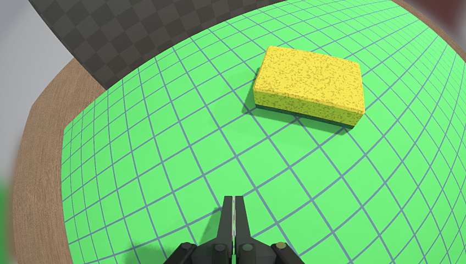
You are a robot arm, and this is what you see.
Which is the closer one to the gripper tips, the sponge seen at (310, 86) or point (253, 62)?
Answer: sponge seen at (310, 86)
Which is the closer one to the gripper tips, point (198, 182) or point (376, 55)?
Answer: point (198, 182)
